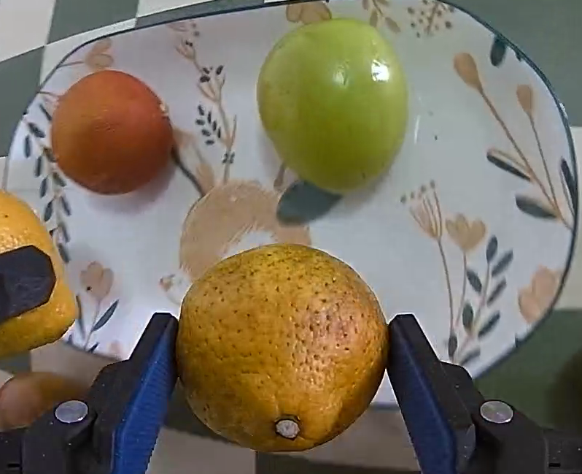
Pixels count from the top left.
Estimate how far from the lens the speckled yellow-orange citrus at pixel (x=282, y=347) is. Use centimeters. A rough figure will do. Approx. 9 centimeters.
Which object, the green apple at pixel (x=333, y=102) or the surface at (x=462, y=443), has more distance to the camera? The green apple at pixel (x=333, y=102).
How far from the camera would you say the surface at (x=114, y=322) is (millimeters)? Approx. 204 millimeters.
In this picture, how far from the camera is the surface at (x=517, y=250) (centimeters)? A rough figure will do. Approx. 15 centimeters.
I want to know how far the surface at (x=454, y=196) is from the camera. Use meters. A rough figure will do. Approx. 0.16 meters.
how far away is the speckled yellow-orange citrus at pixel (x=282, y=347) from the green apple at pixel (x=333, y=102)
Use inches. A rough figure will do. Approx. 3 inches.
